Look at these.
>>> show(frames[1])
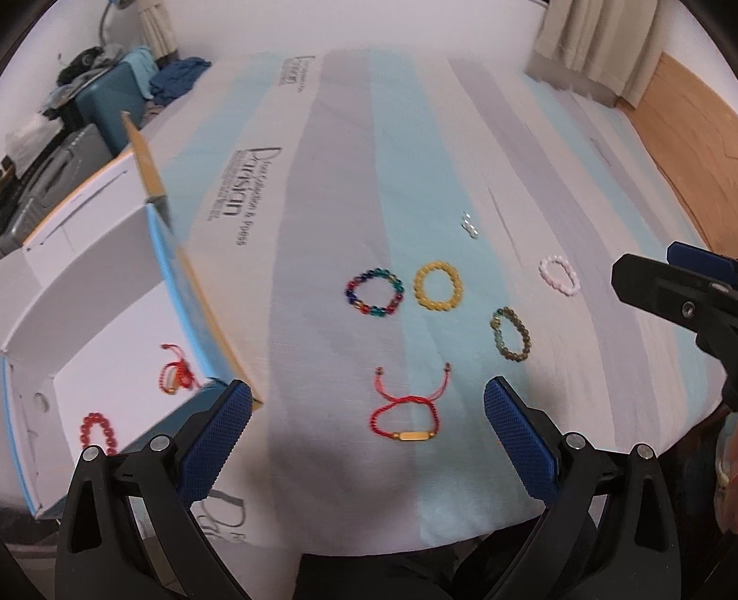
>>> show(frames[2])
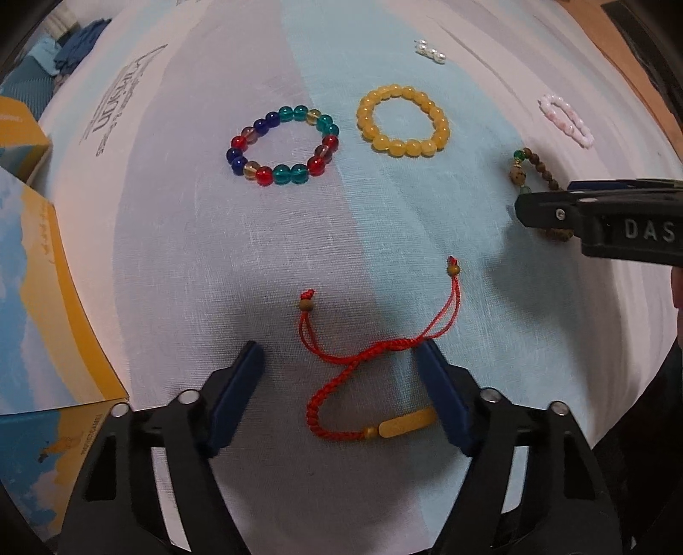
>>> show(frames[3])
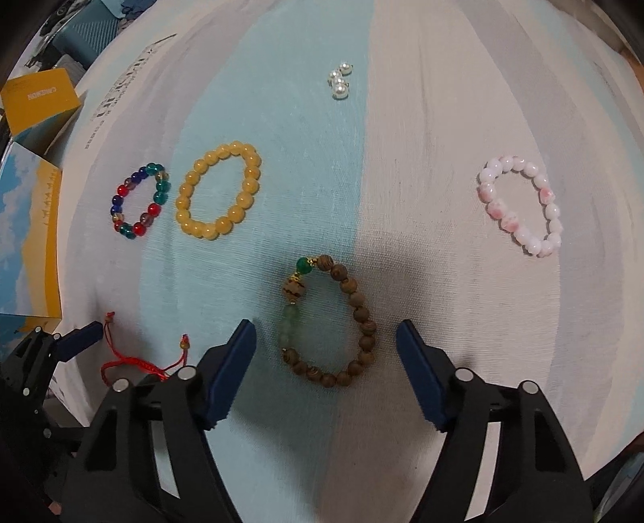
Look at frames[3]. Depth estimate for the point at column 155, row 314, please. 13.6 centimeters
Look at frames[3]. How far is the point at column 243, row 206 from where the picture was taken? 13.8 centimeters
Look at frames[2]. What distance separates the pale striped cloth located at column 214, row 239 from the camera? 12.4 centimeters
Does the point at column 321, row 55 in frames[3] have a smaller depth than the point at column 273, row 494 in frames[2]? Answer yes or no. no
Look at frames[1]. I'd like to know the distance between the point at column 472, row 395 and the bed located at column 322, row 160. 43.9 centimeters
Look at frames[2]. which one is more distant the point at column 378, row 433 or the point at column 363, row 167 the point at column 363, row 167
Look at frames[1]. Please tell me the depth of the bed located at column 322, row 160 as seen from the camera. 46.7 centimeters
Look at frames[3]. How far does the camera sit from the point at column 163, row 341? 13.3 centimeters
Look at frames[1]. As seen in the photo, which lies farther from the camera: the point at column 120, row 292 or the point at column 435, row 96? the point at column 435, row 96
